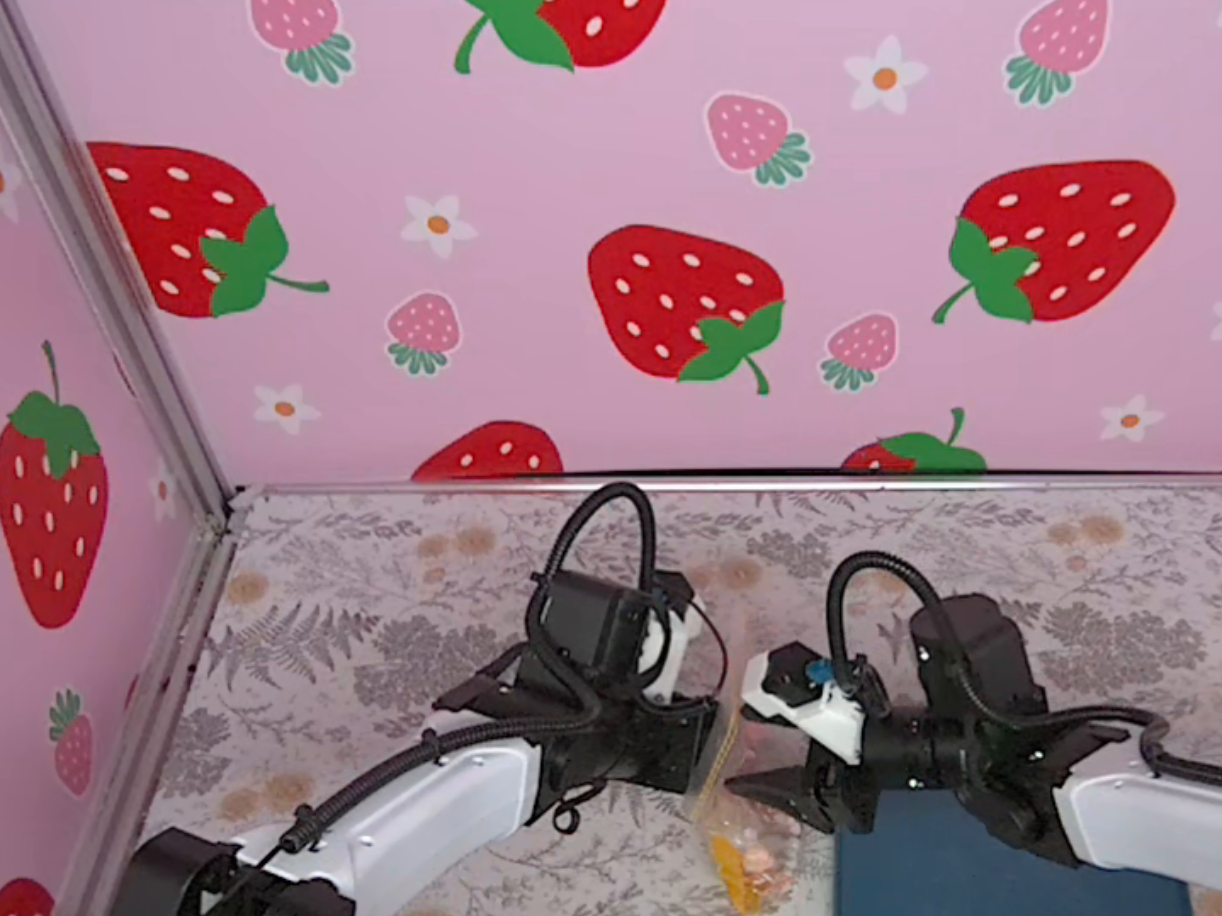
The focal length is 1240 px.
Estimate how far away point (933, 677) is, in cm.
76.3
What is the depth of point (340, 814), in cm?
54.7
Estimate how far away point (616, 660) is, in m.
0.757
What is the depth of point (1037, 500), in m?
1.243
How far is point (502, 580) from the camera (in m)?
1.177
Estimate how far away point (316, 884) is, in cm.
50.4
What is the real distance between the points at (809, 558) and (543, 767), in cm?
57.7
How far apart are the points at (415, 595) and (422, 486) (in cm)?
16.1
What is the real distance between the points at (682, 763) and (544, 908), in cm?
21.5
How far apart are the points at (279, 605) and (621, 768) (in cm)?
51.0
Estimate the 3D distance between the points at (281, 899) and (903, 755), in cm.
42.7
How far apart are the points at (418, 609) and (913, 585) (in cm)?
60.9
